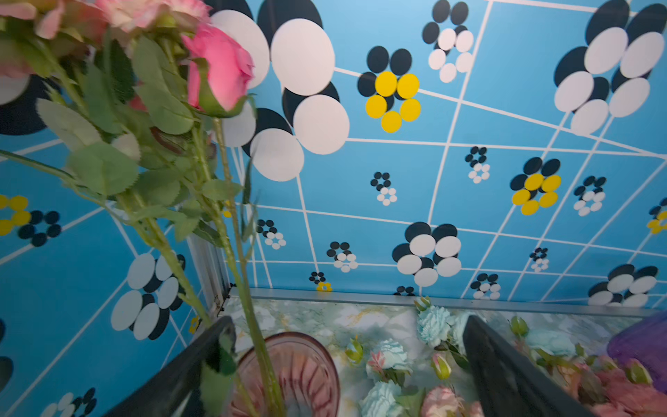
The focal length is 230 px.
What depth would a depth sensor at the camera report for the spot at column 451, row 168 in centimeters?
=> 43.0 cm
Is the camera more than 33 cm away from the spot at column 543, row 246? Reply YES or NO.
=> YES
Let me check the distance from the spot at column 373, row 375 to the spot at column 319, row 327. In centimeters, please.
=> 13.5 cm
closer one? the spot at column 319, row 327 / the spot at column 229, row 19
=> The spot at column 229, row 19
What depth does the camera see the spot at column 584, row 18 at in centimeters?
=> 32.5 cm
